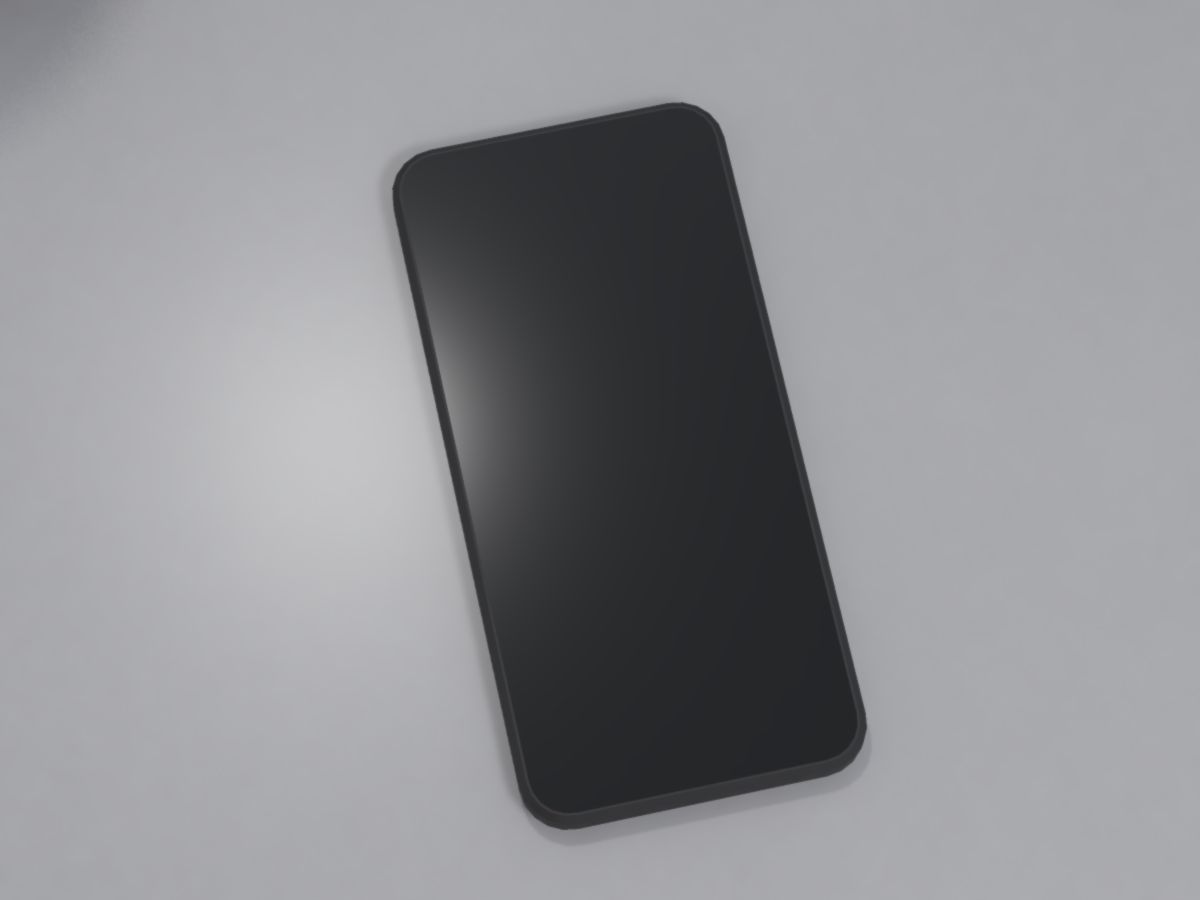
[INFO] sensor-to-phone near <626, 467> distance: 78 centimeters
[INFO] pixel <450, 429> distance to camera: 78 centimeters
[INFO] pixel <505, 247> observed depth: 79 centimeters
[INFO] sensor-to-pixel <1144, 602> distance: 78 centimeters
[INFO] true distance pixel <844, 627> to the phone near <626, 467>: 5 centimeters
